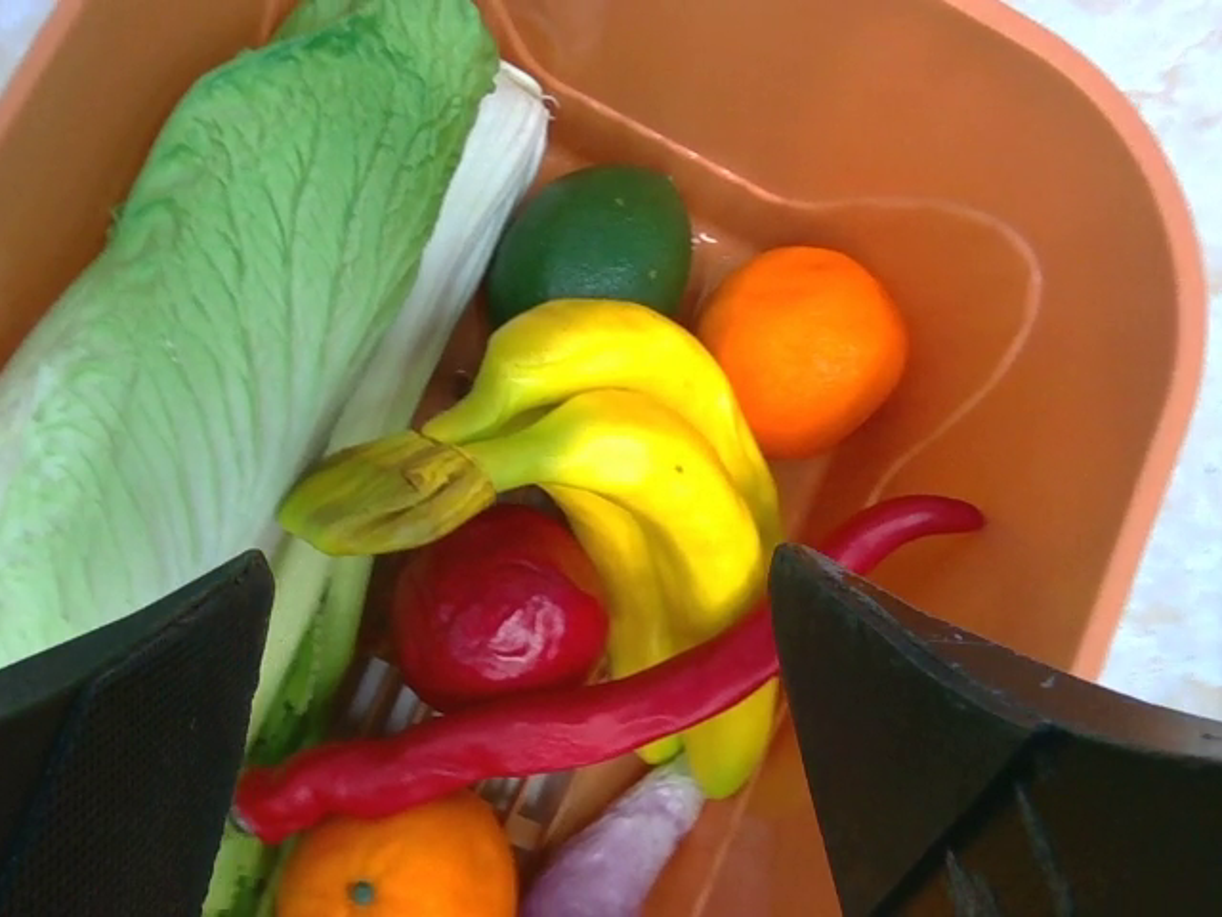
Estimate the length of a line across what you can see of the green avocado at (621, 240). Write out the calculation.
Physical size ≈ 6.8 cm
Edge pixels: (493, 252), (691, 235)
Size in pixels = √((691 − 493)² + (252 − 235)²) = 199 px
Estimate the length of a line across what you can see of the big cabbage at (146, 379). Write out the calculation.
Physical size ≈ 6.9 cm
Edge pixels: (47, 312), (294, 478)
Size in pixels = √((294 − 47)² + (478 − 312)²) = 298 px
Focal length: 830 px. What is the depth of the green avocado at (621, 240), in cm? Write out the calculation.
Distance from the camera = focal length × physical size ÷ size in pixels = 830 × 6.8 ÷ 199 = 28.4 cm
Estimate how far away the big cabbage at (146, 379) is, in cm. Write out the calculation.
Distance from the camera = focal length × physical size ÷ size in pixels = 830 × 6.9 ÷ 298 = 19.2 cm
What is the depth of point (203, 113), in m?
0.202
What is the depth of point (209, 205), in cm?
19.8
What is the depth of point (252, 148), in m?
0.201
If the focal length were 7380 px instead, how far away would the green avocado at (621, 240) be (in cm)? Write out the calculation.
Distance from the camera = focal length × physical size ÷ size in pixels = 7380 × 6.8 ÷ 199 = 252.2 cm
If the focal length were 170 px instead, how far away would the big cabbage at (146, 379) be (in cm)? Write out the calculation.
Distance from the camera = focal length × physical size ÷ size in pixels = 170 × 6.9 ÷ 298 = 3.9 cm
